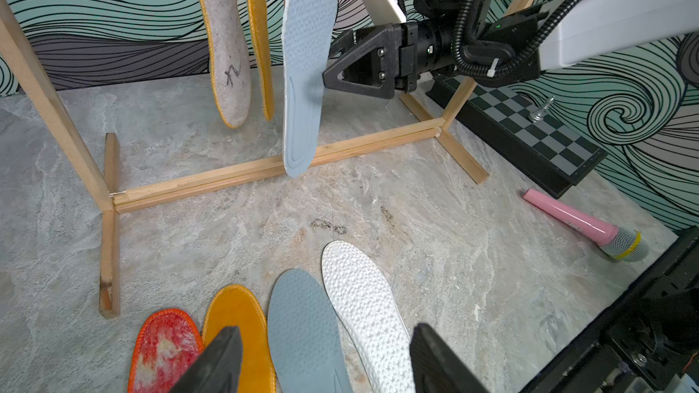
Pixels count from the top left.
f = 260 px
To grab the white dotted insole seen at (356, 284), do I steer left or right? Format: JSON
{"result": "right"}
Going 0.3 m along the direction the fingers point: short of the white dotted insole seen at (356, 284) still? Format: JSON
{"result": false}
